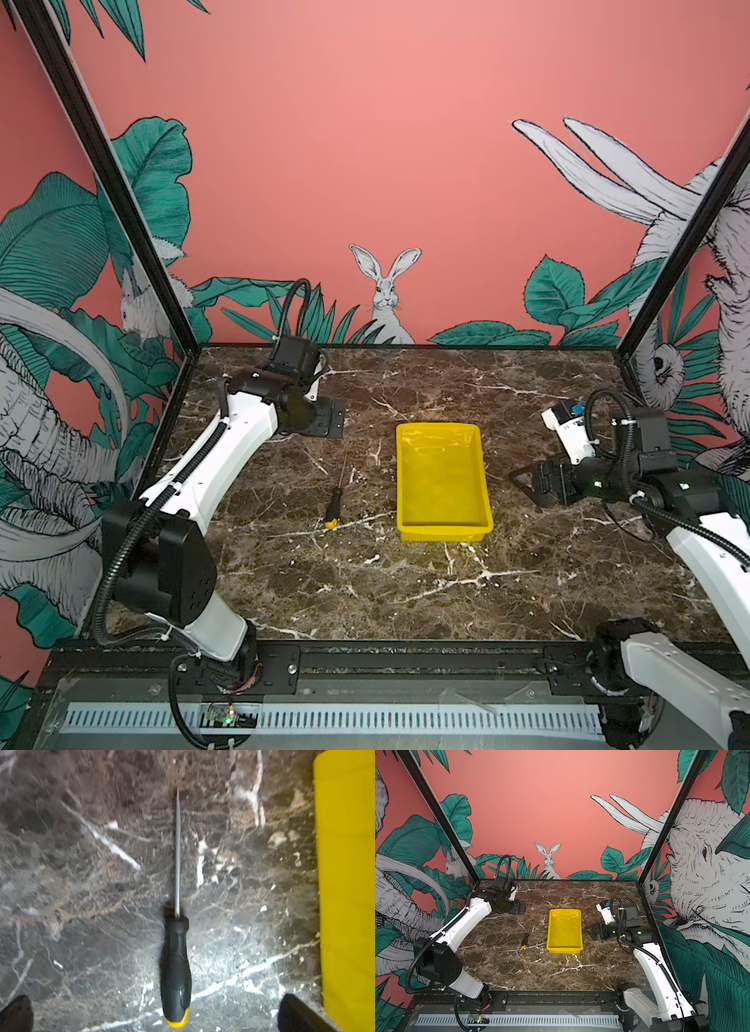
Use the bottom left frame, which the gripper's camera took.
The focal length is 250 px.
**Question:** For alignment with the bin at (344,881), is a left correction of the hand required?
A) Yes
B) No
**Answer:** B

